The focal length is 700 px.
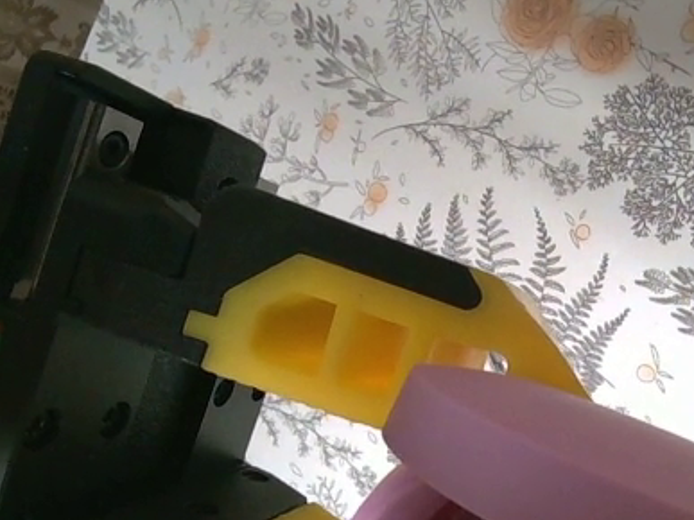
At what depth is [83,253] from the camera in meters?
0.100

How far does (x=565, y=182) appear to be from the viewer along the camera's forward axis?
0.338 m

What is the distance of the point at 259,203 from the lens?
94 millimetres

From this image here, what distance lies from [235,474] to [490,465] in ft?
0.308

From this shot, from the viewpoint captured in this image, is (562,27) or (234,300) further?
(562,27)

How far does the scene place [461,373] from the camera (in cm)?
7.8

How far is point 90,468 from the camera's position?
0.115 metres

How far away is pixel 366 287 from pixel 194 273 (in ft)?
0.075

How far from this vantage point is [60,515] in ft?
0.366

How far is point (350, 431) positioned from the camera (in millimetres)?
406

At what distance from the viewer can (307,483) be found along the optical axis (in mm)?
423

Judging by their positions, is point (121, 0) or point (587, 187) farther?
point (121, 0)

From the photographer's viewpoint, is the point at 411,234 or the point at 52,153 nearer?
the point at 52,153

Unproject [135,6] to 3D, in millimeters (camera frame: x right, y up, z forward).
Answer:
(-159, 191, 564)

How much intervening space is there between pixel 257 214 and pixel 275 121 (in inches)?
14.93

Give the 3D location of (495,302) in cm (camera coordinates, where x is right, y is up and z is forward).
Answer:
(2.0, -0.6, 9.3)

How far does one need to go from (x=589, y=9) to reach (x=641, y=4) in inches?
0.99
